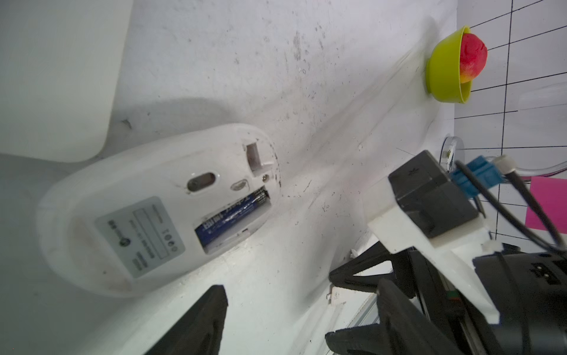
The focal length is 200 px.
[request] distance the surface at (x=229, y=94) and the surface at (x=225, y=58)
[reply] 0.8 in.
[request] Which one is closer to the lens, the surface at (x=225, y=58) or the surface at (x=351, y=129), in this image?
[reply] The surface at (x=225, y=58).
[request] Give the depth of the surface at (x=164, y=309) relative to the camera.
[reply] 4.2 in.
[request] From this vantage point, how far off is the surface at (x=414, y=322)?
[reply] 2.7 in.
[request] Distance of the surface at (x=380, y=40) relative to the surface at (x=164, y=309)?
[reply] 12.3 in.
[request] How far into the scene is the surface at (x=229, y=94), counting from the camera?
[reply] 4.7 in.
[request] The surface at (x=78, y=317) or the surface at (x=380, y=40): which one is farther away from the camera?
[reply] The surface at (x=380, y=40).
